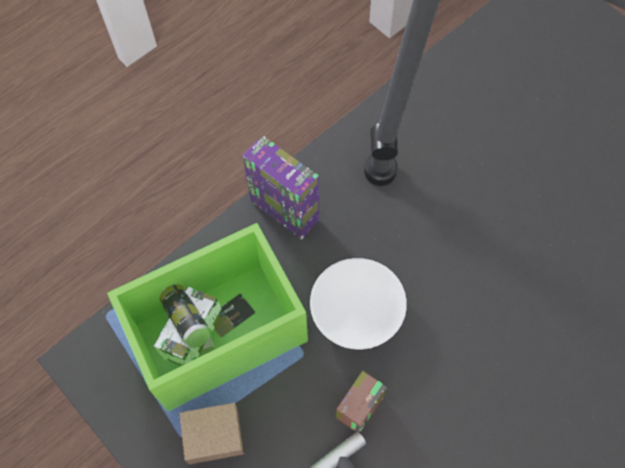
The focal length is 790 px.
At what distance from the camera does the point at (599, 427) appear? Use feet. No need to be exact. Answer in a sentence. Answer: Looking through the camera, the point at (599, 427) is about 5ft away.
Distance of the can @ (185, 316) relative to the point at (139, 266)? Use feet. No need to be exact. Answer in a sentence. Answer: The can @ (185, 316) lies at a distance from the point at (139, 266) of about 4ft.
How far does the bowl @ (357, 303) lie from the point of view of this shot? Use feet. No need to be exact. Answer in a sentence. Answer: The scene depth at the bowl @ (357, 303) is 5ft.
How far away from the viewer does the box @ (211, 433) sit? Use feet. No need to be exact. Answer in a sentence. Answer: The box @ (211, 433) is at a depth of 5ft.
